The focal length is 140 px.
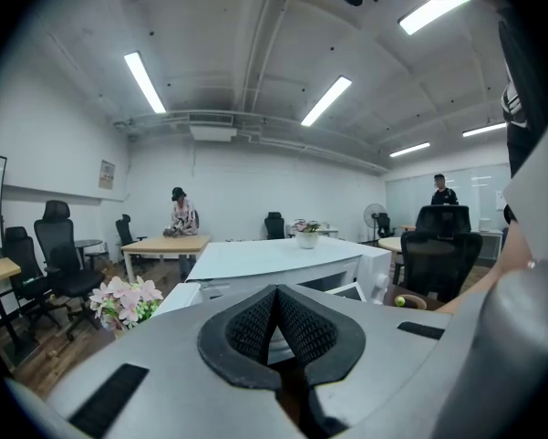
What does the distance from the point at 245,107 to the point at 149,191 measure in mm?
3028

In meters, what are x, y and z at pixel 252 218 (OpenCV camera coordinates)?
(-0.536, -0.022, 3.338)

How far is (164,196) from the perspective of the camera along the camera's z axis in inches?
107.69

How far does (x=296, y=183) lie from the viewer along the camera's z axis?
3.627 meters

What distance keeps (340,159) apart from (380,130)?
5.332 ft

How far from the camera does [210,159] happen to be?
301.2cm

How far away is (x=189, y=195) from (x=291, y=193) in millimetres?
2552

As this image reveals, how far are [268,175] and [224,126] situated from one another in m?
1.544

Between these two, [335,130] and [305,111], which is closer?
[305,111]

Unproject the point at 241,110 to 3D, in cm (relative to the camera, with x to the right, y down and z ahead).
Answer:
(-69.0, -231.4, 243.3)

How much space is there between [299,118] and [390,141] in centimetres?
340.8

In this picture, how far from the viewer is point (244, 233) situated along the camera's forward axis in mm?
3299

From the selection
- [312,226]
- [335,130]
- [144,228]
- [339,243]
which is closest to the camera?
[312,226]

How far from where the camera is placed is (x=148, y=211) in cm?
261.5

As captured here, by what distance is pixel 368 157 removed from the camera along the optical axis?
13.858 ft

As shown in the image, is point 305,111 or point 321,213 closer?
point 305,111

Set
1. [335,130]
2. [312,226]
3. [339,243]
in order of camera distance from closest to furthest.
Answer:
[312,226]
[339,243]
[335,130]

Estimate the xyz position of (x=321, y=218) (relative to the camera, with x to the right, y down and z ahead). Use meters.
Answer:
(1.368, -0.026, 3.861)

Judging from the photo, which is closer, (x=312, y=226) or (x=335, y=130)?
(x=312, y=226)

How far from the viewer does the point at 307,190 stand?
12.210 ft

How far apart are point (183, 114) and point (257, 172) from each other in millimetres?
2184

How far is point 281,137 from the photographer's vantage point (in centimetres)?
335.5

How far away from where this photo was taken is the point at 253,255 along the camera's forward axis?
325 mm
